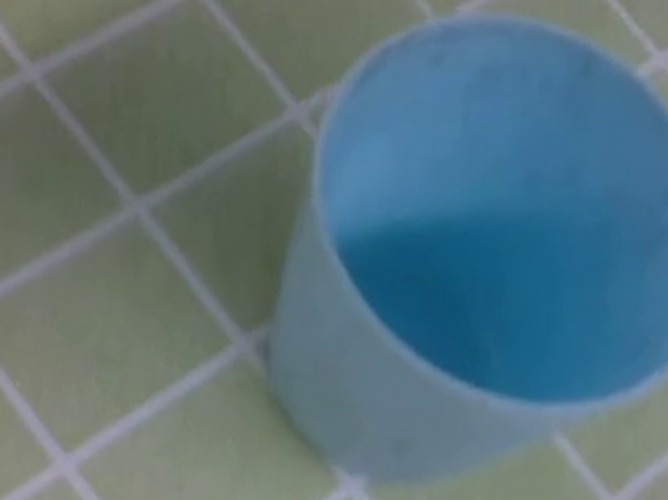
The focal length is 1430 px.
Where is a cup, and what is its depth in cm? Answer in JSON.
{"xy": [501, 270], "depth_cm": 33.3}
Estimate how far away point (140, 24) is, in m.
0.371
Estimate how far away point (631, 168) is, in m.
0.290
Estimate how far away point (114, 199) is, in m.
0.349
